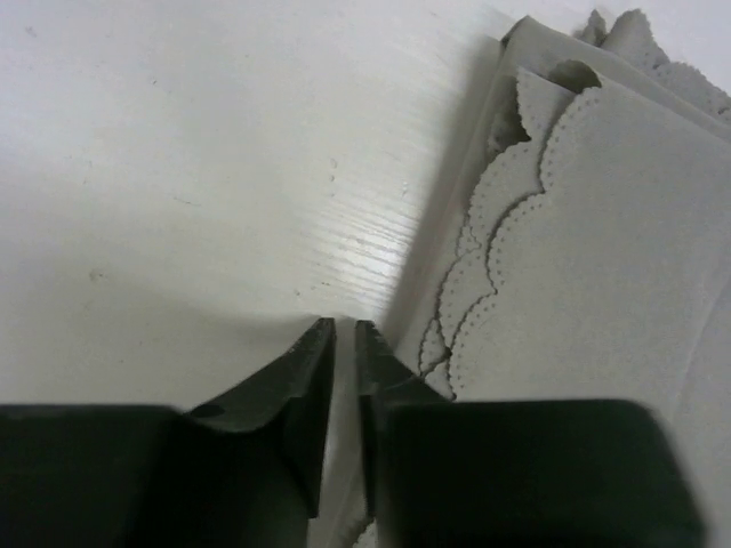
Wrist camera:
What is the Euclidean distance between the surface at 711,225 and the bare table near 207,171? About 18.2 cm.
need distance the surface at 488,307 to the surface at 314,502 About 8.2 cm.
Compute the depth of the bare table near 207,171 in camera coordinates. About 14.1 cm.
